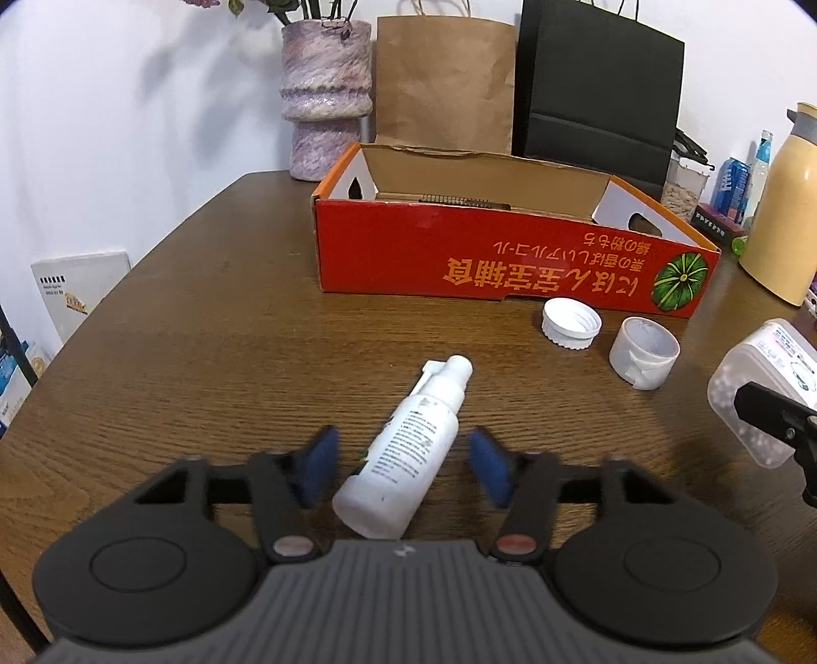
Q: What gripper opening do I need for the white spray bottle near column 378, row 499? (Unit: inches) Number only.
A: 1.0
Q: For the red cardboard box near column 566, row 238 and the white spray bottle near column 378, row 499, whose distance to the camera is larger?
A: red cardboard box
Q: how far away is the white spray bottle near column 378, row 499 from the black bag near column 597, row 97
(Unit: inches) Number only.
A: 22.3
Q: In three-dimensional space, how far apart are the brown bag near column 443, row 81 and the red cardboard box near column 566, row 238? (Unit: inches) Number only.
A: 14.7
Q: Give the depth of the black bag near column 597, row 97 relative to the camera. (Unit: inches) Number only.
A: 16.1
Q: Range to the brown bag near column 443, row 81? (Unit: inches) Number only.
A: 17.7
